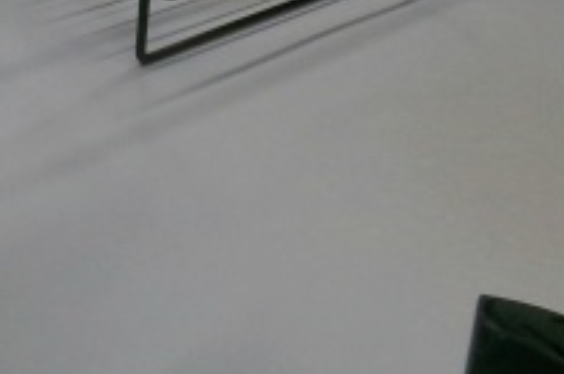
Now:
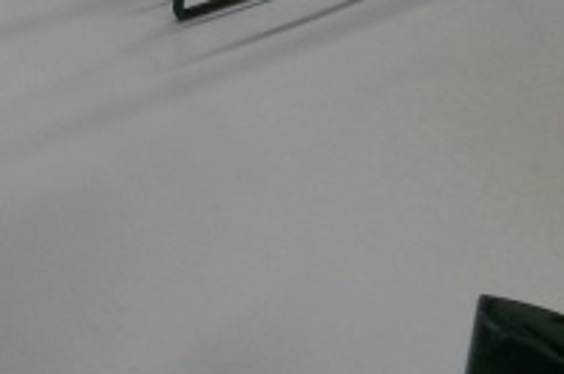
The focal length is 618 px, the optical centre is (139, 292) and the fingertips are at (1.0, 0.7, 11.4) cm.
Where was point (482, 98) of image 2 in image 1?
[441, 127]
